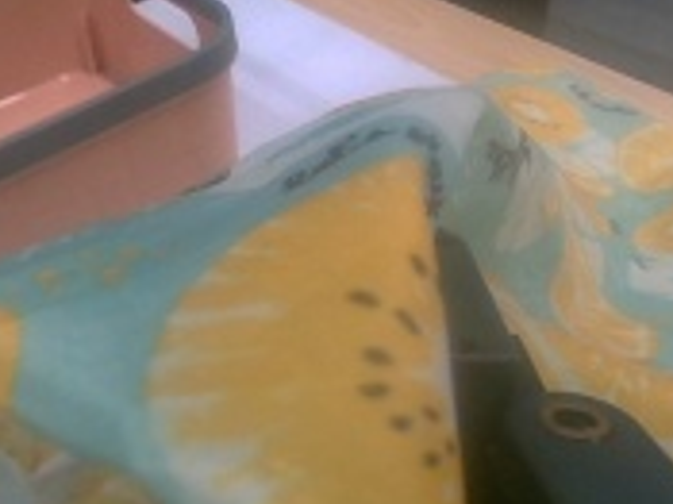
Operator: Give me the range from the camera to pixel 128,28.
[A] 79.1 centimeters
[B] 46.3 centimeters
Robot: [B]
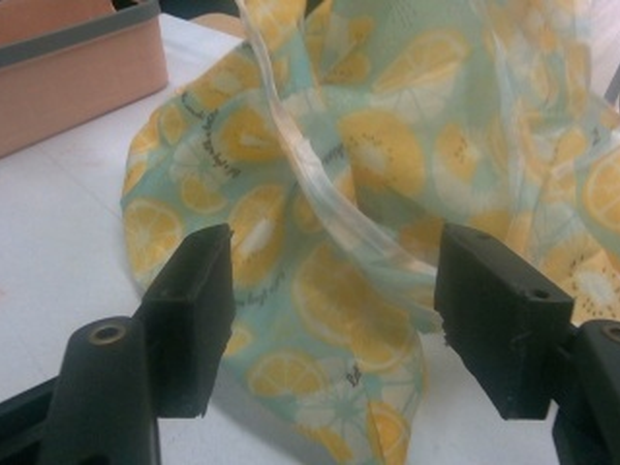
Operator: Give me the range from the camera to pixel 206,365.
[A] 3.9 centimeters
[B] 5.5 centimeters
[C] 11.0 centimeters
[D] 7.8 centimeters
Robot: [D]
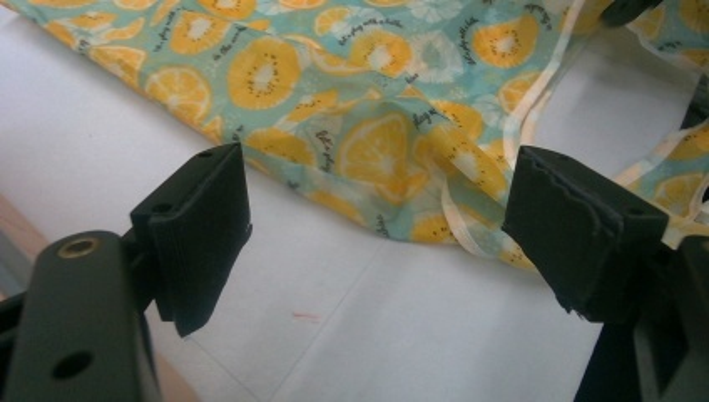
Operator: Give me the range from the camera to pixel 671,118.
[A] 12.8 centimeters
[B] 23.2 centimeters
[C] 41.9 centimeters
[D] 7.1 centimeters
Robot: [B]
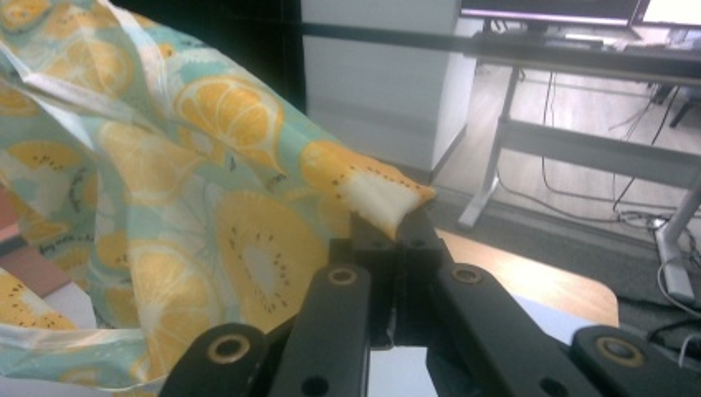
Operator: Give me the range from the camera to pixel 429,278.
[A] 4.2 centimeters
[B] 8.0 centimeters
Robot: [B]
